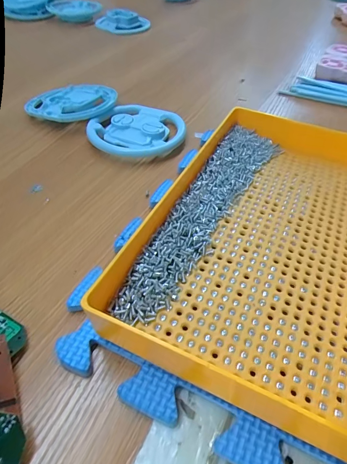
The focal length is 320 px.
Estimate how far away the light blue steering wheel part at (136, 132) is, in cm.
34.6
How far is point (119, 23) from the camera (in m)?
0.593
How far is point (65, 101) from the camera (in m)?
0.372
